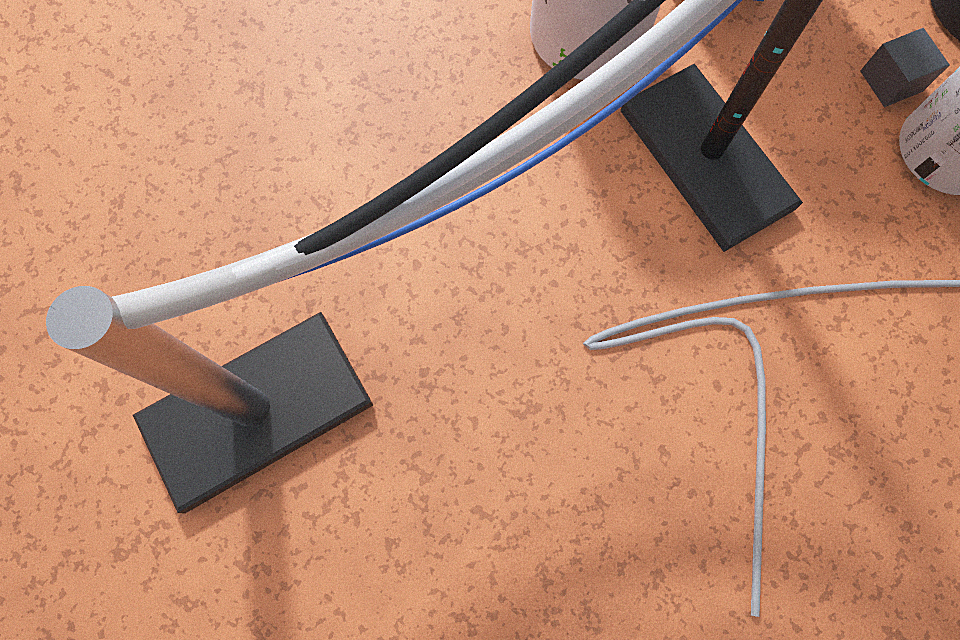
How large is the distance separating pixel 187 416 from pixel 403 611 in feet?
0.53

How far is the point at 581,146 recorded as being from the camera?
468mm

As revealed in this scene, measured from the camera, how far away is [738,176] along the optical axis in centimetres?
44.5

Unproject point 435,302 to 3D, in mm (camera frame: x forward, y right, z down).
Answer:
(439, -27, -11)

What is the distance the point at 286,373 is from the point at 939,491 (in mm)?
373

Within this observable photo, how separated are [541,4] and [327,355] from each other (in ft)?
0.81

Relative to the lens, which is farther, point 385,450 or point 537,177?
point 537,177

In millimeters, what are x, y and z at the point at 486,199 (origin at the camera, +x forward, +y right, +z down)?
(457, 4, -76)

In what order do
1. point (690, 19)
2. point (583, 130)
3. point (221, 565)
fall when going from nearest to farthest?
point (690, 19) < point (583, 130) < point (221, 565)

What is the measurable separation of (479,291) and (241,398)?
154 millimetres

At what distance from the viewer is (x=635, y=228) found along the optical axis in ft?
1.48

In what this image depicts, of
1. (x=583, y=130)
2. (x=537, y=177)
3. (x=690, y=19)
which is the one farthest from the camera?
(x=537, y=177)

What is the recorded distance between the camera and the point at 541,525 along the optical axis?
0.40m

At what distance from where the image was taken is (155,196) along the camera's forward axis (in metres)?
0.46

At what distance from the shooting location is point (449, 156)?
0.27 m

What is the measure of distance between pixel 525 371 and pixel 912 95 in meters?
0.32

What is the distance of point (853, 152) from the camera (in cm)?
46.6

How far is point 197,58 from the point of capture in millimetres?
486

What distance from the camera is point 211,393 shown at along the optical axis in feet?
1.06

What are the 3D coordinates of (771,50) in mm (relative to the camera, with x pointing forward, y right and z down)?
(348, 140, -129)

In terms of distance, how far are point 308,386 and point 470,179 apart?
7.03 inches

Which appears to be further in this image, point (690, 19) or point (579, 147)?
point (579, 147)
